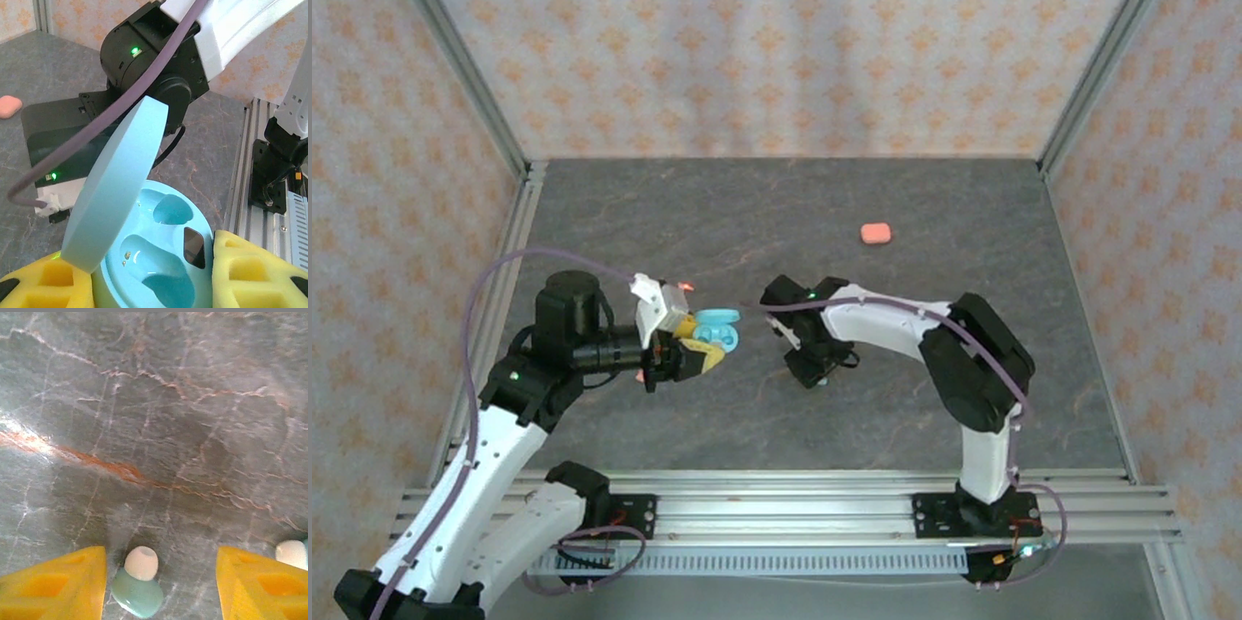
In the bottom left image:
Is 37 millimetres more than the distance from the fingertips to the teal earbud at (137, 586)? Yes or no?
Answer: Yes.
